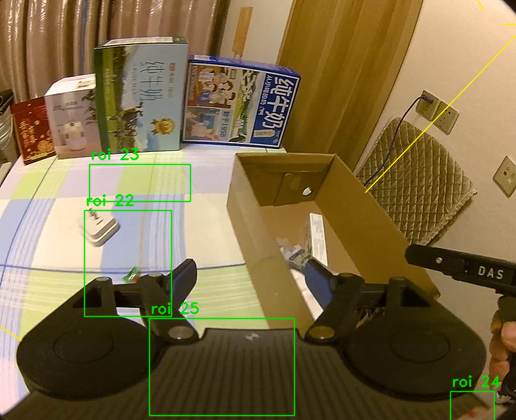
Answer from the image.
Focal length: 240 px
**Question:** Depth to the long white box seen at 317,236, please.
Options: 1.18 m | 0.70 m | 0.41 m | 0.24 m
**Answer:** 0.41 m

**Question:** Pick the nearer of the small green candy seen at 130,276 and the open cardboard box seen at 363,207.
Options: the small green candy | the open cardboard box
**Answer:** the small green candy

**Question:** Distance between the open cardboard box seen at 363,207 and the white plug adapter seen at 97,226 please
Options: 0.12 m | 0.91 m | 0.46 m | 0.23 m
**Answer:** 0.46 m

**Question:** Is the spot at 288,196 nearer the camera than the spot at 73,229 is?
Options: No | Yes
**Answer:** No

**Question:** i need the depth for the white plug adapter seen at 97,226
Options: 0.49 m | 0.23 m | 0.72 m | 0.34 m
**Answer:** 0.34 m

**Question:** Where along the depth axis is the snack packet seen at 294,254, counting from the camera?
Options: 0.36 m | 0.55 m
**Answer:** 0.36 m

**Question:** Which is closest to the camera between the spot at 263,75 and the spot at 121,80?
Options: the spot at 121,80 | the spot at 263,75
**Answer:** the spot at 121,80

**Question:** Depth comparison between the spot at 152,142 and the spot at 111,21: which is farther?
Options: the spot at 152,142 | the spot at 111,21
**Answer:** the spot at 111,21

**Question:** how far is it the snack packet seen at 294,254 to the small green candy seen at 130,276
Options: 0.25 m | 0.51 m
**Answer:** 0.25 m

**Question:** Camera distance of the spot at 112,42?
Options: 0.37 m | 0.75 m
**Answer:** 0.37 m

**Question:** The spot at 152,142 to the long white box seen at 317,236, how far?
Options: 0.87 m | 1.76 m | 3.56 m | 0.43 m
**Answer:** 0.43 m

